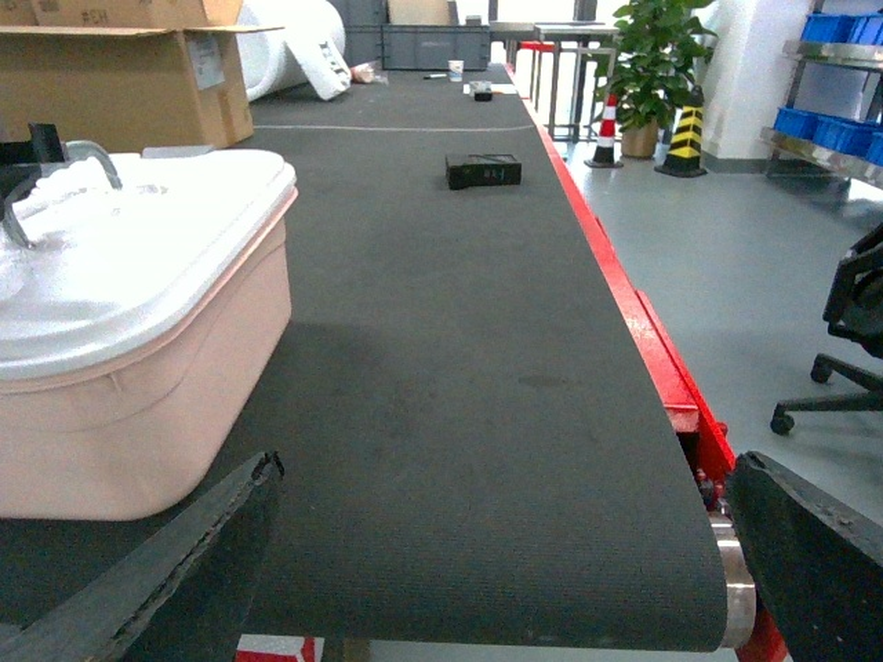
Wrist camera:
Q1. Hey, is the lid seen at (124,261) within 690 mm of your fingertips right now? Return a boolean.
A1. true

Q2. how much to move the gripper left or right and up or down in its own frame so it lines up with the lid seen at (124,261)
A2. 206 mm left, then 51 mm down

